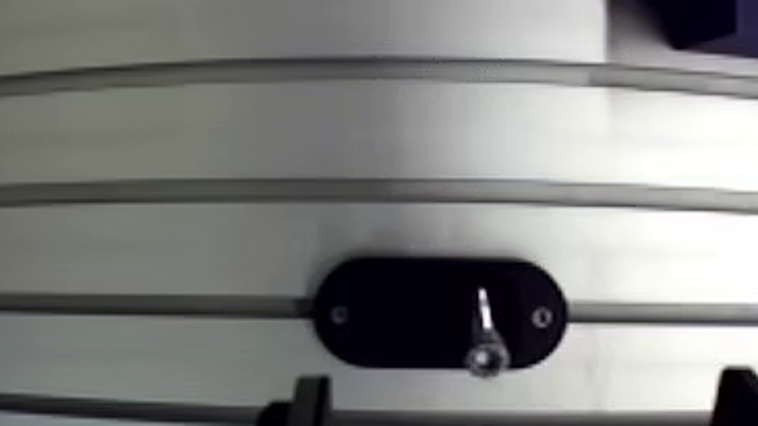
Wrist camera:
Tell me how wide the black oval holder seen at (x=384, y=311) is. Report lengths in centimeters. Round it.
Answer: About 5 cm
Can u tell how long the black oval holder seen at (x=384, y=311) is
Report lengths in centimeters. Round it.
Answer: About 11 cm
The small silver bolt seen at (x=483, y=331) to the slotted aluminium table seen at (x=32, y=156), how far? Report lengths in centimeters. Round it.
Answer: About 21 cm
